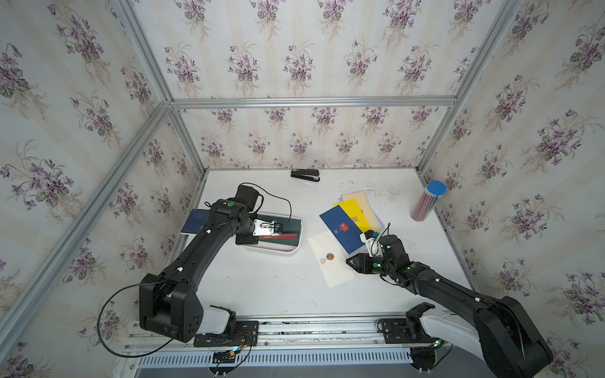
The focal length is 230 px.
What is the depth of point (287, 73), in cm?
90.6
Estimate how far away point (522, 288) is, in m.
0.717
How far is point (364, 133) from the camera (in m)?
1.125
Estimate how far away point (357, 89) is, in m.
0.964
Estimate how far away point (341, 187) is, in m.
1.163
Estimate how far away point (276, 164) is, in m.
1.252
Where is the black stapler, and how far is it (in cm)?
(310, 174), 118.3 cm
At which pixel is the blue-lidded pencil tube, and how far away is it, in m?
(423, 206), 0.953 m
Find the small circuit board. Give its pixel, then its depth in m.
(223, 355), 0.716 m
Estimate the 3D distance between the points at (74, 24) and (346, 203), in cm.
104.7
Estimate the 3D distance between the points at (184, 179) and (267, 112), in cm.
52.1
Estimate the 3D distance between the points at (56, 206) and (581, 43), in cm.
132.8
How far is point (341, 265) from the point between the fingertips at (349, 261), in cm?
5.4
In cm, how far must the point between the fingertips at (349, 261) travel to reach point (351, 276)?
6.5
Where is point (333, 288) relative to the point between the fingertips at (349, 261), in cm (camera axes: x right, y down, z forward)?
-6.4, 9.2, -1.8
